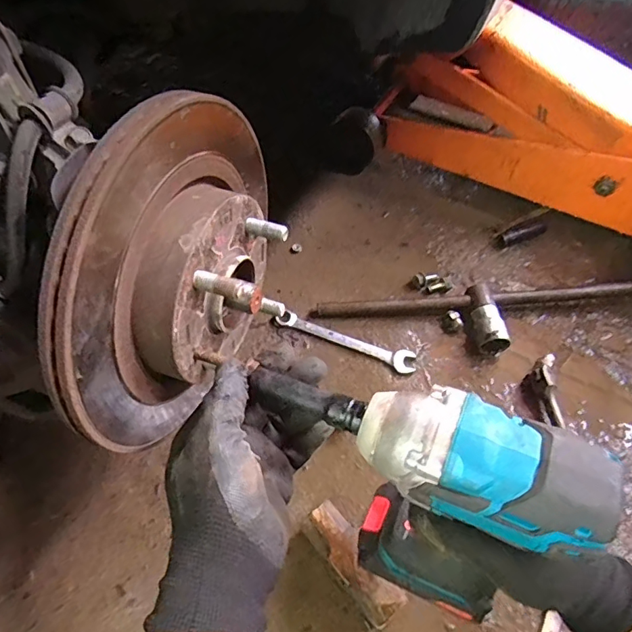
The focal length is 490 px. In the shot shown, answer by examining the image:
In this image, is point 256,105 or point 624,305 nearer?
point 624,305

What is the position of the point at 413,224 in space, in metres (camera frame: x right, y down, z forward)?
(0.160, -0.149, 0.794)

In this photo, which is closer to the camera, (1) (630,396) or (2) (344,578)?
(2) (344,578)

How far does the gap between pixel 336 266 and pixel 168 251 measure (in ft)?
1.577

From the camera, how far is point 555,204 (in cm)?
76.2

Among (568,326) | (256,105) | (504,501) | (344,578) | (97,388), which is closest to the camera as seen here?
(504,501)

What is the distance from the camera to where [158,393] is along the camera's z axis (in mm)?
343

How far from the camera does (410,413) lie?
0.263m

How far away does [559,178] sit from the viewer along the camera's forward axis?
2.395 ft

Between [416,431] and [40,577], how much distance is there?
49.1 centimetres

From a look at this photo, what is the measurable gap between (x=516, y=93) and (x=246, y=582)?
2.352 feet

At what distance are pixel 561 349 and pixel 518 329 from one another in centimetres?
6.4

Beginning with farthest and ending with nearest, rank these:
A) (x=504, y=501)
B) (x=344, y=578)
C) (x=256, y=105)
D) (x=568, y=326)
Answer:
(x=256, y=105)
(x=568, y=326)
(x=344, y=578)
(x=504, y=501)

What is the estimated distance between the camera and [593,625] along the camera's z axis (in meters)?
0.287

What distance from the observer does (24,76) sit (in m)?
0.284

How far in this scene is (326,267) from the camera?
29.52 inches

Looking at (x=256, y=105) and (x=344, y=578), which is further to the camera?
(x=256, y=105)

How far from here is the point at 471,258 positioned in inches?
29.58

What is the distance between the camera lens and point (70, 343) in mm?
242

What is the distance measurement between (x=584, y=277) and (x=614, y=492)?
589 mm

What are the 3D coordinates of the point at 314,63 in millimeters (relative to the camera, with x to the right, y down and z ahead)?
(-3, -414, 797)

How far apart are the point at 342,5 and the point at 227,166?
285 mm

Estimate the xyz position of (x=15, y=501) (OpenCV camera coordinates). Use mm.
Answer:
(-347, 214, 560)
